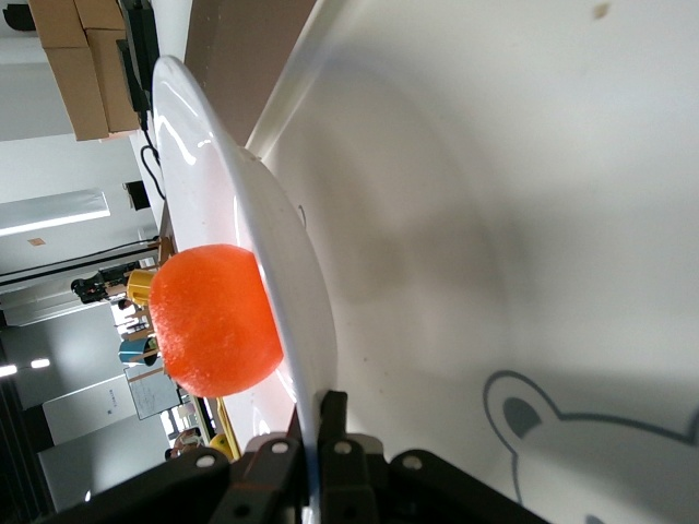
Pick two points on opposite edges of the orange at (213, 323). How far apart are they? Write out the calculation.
Actual size ≈ 6.5 cm
Edge pixels: (193, 248), (232, 392)
Size in pixels = √((232 - 193)² + (392 - 248)²) = 149 px
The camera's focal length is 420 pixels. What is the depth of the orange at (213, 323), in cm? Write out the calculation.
Depth = focal length · actual size / size in pixels = 420 · 6.5 / 149 = 18.3 cm
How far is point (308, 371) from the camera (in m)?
0.128
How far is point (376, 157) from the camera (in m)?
0.169
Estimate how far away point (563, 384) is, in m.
0.118
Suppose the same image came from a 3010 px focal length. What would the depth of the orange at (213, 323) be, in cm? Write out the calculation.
Depth = focal length · actual size / size in pixels = 3010 · 6.5 / 149 = 131.3 cm
